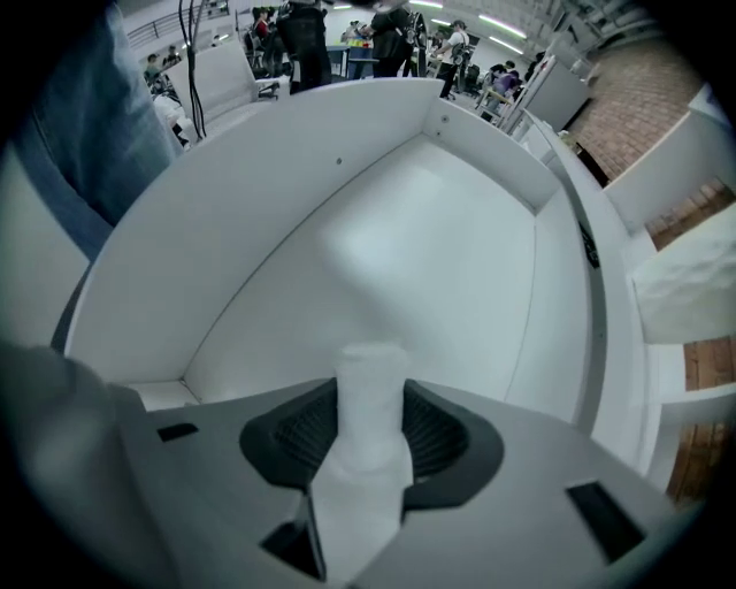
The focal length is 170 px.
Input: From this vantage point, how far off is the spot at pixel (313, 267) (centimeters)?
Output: The spot at pixel (313, 267) sits about 14.5 centimeters away.
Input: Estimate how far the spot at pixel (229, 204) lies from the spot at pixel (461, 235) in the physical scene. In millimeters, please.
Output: Just about 217 millimeters.
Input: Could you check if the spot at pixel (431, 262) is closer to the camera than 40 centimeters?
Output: yes
